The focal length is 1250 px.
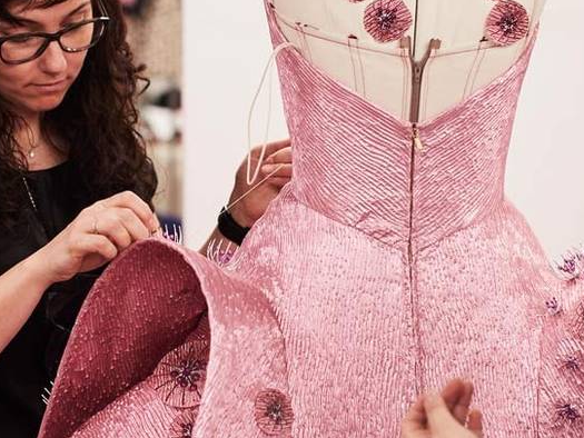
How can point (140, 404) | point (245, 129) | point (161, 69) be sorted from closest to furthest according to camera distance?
point (140, 404)
point (245, 129)
point (161, 69)

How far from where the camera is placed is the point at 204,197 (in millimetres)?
2628

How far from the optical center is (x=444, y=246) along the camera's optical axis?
140 cm

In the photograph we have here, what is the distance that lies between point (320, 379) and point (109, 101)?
0.53 meters

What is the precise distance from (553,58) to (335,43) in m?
1.33

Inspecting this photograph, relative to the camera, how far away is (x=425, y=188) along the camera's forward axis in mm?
1404

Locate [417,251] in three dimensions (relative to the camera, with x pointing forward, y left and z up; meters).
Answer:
(1.39, -0.14, -0.04)

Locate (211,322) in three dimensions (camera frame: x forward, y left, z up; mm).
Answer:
(1195, 76, -99)

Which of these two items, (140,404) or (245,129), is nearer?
(140,404)

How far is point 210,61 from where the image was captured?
2570mm

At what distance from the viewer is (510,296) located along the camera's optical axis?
1377mm

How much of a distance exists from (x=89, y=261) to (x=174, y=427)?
0.63 feet

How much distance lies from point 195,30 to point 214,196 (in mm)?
348

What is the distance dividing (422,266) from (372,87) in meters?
0.21

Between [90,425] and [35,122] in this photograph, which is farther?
[35,122]

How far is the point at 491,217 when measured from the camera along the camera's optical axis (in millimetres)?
1441

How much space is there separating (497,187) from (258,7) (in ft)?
3.91

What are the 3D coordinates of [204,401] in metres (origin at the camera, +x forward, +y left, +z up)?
(1.17, 0.08, -0.17)

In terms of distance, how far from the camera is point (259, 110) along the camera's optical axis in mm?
2542

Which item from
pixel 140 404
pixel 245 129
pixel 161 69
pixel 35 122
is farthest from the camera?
pixel 161 69

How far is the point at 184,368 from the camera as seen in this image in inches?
51.5

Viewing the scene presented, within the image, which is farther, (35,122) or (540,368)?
(35,122)

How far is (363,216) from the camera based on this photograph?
55.3 inches
